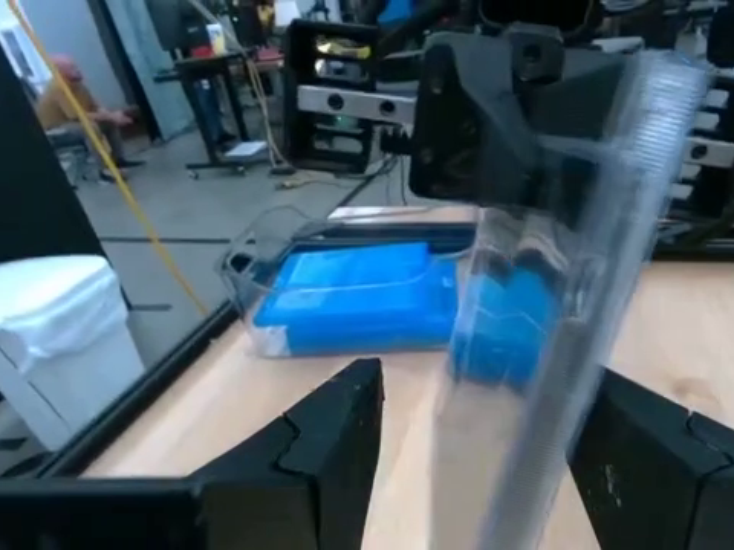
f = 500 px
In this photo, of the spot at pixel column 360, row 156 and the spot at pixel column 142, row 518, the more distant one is the spot at pixel column 360, row 156.
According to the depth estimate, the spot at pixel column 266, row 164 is 4.84 meters from the camera.
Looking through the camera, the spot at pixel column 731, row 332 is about 0.42 meters away.
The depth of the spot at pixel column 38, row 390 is 1.49 meters.
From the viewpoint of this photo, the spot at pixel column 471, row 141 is 0.18 meters away.
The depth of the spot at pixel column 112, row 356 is 1.56 meters.
